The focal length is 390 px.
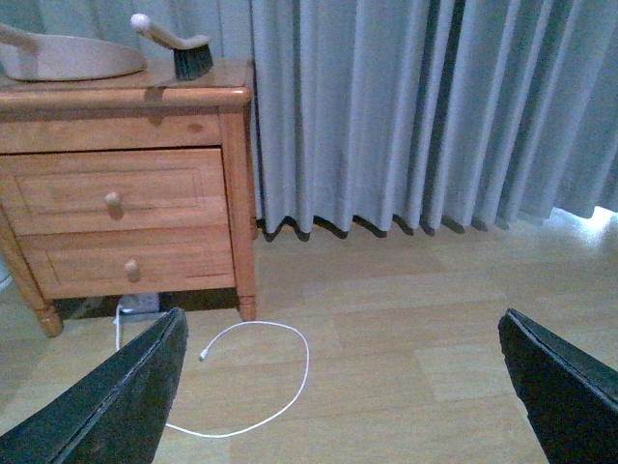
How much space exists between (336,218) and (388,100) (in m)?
0.349

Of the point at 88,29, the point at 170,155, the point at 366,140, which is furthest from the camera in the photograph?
the point at 366,140

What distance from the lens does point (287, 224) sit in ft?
4.236

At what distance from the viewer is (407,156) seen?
3.348 feet

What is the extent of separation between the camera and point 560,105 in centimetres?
97.4

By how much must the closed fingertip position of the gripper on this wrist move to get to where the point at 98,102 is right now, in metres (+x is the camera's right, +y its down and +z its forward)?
(-0.330, -0.228, 0.484)

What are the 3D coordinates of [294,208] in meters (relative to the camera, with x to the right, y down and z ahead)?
(-0.042, -0.079, 1.067)

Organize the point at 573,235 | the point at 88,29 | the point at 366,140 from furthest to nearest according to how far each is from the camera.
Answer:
the point at 573,235 > the point at 366,140 > the point at 88,29

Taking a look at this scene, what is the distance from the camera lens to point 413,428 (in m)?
0.679

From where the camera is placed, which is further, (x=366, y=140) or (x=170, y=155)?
(x=366, y=140)

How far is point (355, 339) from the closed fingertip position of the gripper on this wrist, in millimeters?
808

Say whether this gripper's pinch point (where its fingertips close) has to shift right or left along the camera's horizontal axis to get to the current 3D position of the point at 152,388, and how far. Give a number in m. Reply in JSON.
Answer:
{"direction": "left", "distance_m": 0.042}

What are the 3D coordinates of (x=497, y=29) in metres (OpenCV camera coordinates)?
(0.432, -0.475, 0.872)

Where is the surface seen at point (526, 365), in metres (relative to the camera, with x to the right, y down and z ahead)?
(0.051, 0.030, 0.089)

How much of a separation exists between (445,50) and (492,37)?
107mm

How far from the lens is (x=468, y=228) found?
1.264 meters

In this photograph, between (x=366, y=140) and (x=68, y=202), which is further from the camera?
(x=366, y=140)

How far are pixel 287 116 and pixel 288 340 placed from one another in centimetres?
53.1

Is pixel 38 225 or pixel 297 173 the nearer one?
pixel 38 225

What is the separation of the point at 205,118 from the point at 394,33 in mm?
519

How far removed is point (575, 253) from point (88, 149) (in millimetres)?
1320

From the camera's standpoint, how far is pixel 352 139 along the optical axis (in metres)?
0.972

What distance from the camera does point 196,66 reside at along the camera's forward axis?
27.62 inches

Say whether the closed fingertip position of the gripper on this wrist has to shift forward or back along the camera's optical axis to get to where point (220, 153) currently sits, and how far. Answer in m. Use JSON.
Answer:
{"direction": "forward", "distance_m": 0.562}

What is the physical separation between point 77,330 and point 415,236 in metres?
0.980

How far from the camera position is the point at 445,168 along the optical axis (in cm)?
101.8

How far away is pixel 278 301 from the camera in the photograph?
3.268 ft
